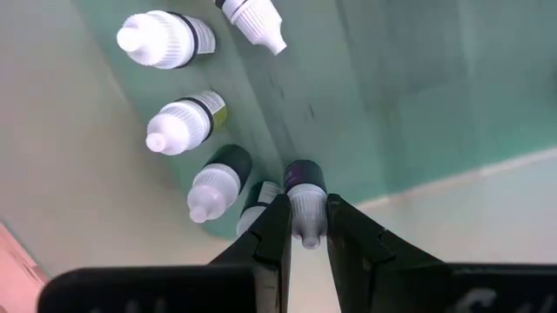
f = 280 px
I'm trying to tell which is farther from the camera, the spot at (x=122, y=176) or the small bottle at (x=304, y=177). The spot at (x=122, y=176) is the more distant one.
delta depth the spot at (x=496, y=258) vs the spot at (x=306, y=83)? Around 25 mm, I think.
Give me the depth of the spot at (x=164, y=33). 84 mm from the camera.
Need the farther of the spot at (x=307, y=285) and the spot at (x=262, y=164) from the camera. The spot at (x=307, y=285), it's more distant.
